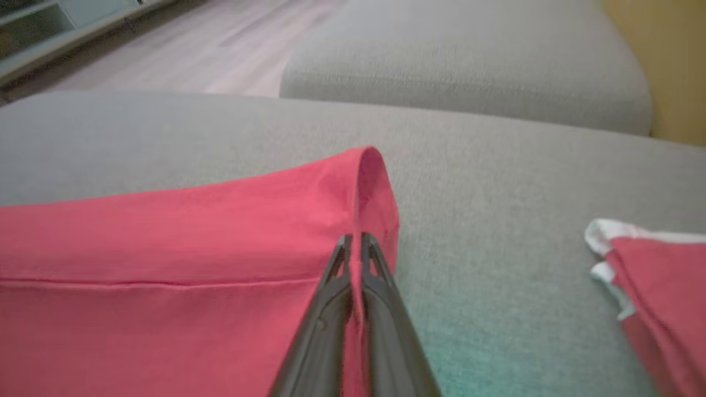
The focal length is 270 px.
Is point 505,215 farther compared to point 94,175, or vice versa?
point 94,175

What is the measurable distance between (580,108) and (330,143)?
324 mm

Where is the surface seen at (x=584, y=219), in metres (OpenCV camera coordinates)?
(0.137, -0.001, 0.157)

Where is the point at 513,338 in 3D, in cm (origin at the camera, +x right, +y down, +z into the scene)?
(7.1, 5.3, 11.8)

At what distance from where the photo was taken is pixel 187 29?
5.688 feet

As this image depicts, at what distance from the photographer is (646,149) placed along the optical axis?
214mm

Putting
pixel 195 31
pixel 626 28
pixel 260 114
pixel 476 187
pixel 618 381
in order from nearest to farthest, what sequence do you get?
pixel 618 381
pixel 476 187
pixel 260 114
pixel 626 28
pixel 195 31

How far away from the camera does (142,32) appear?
1.815 meters

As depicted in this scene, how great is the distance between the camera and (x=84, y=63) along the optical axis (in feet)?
5.155

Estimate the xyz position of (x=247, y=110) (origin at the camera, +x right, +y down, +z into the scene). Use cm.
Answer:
(-10.6, -11.1, 27.1)

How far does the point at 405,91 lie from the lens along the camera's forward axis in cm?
37.6

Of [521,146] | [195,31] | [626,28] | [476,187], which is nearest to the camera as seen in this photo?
[476,187]

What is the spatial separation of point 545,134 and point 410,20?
0.334 m

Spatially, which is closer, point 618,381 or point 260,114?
point 618,381

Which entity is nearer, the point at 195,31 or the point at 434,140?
the point at 434,140

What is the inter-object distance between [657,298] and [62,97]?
61.6 centimetres

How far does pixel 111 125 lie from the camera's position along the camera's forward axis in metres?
0.273

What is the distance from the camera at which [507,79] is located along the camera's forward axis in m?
0.340

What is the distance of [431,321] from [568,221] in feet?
0.347

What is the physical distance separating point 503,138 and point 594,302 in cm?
14.2

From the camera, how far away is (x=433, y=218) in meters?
0.162

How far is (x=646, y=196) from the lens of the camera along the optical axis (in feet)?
0.555

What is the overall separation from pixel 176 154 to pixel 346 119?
0.483 feet
